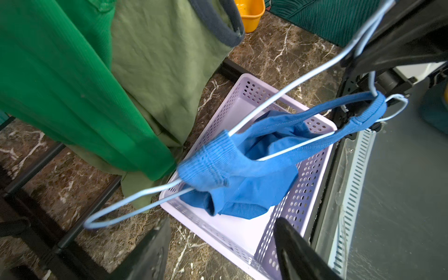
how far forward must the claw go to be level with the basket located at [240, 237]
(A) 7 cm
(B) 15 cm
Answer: B
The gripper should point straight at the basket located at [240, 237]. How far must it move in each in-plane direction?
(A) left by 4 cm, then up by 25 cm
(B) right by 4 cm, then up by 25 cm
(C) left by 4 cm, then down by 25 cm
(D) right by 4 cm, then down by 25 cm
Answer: D
